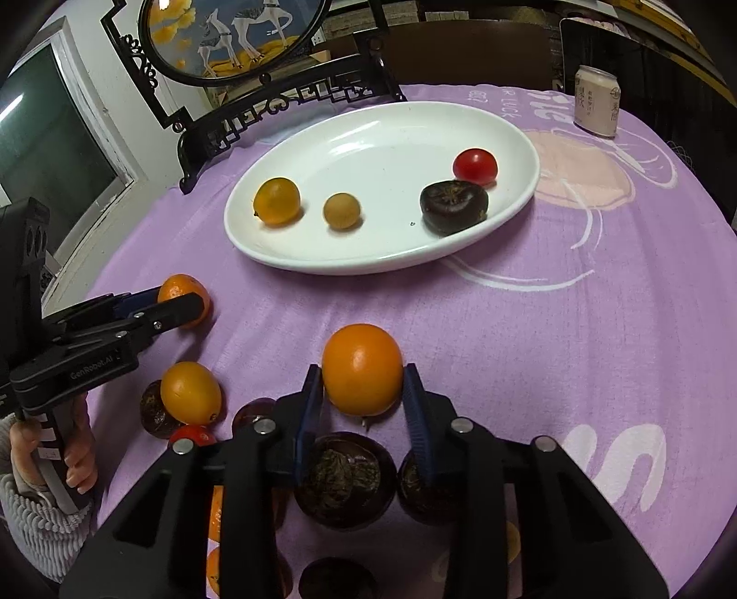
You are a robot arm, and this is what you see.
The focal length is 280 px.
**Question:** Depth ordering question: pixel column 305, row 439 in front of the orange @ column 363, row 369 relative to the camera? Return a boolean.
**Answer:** True

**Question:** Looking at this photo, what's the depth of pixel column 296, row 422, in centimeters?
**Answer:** Pixel column 296, row 422 sits about 8.1 centimeters away.

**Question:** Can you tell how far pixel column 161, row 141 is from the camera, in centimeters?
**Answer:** The depth is 89.8 centimeters.

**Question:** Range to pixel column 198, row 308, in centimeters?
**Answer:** Estimated at 16.6 centimeters.

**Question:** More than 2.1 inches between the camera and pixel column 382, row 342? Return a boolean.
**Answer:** True

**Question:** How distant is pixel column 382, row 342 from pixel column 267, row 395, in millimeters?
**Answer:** That's roughly 74 millimeters.

